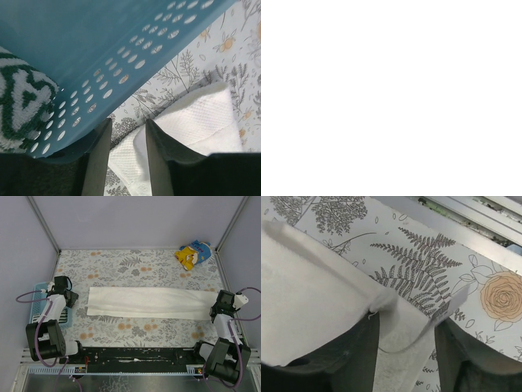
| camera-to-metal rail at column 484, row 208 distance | 9.2 in. |
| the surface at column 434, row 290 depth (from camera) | 8.2 in. |
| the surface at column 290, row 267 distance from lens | 8.0 in. |
